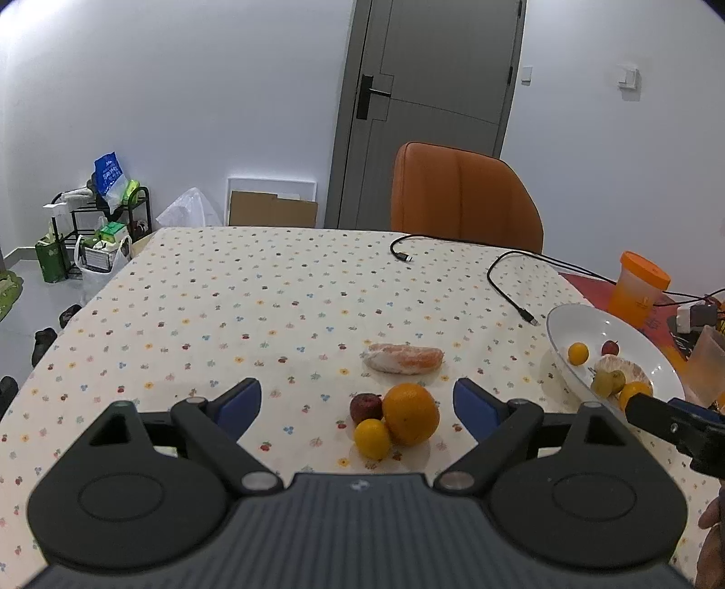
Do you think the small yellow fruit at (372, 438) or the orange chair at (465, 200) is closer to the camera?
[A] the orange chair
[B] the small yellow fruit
B
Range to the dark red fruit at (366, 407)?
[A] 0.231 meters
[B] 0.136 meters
A
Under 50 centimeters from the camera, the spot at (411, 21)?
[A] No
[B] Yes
A
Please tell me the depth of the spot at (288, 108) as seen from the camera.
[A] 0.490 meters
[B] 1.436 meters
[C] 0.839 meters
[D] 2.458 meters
B
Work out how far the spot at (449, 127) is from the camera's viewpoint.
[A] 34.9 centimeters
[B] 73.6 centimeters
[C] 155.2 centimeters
C
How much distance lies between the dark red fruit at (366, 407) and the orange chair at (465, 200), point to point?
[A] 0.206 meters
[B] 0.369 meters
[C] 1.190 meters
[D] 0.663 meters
D
